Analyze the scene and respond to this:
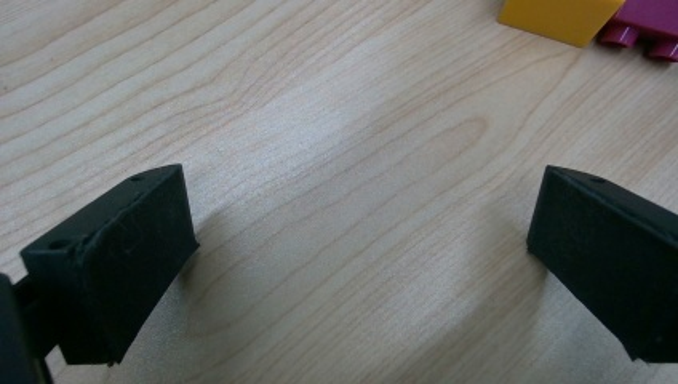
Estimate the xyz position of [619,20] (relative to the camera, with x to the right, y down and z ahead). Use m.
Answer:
(0.090, -0.056, 0.111)

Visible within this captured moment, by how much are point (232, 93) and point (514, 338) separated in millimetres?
108

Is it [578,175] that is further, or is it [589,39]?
[589,39]

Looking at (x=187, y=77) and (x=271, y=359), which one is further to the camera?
(x=187, y=77)

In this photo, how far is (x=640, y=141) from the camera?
0.109 metres

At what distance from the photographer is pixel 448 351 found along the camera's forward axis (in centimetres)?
8.5

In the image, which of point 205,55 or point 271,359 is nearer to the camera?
point 271,359

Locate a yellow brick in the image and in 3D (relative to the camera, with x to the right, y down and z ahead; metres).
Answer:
(560, 16), at (0.074, -0.059, 0.115)

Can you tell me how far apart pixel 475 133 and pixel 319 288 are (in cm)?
6.7

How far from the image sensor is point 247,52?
0.391ft

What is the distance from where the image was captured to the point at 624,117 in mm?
112

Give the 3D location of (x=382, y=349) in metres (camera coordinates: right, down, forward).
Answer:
(0.011, 0.039, 0.086)

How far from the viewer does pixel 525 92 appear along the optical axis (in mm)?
115

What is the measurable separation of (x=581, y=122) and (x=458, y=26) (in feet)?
0.175

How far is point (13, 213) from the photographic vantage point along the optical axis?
9.7 centimetres

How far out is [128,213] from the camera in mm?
60

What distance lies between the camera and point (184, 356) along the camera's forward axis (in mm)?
84
